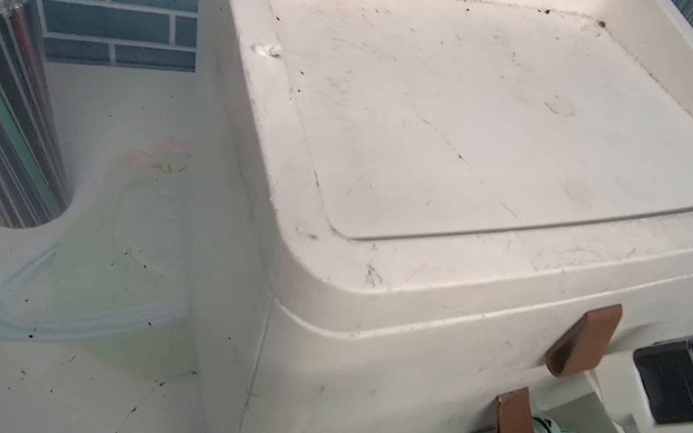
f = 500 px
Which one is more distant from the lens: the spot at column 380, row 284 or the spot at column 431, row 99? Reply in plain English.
Of the two, the spot at column 380, row 284 and the spot at column 431, row 99, the farther is the spot at column 431, row 99.
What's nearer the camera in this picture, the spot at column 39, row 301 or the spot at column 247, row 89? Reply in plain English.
Measured from the camera, the closer of the spot at column 39, row 301 and the spot at column 247, row 89 is the spot at column 247, row 89.
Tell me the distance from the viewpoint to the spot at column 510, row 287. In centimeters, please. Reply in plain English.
The z-distance from the camera to the spot at column 510, row 287 is 16.0 cm.
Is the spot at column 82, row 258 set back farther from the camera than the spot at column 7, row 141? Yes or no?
yes
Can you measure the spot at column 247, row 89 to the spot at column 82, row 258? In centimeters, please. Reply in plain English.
The 3D distance between the spot at column 247, row 89 and the spot at column 82, row 258 comes to 30.1 cm.
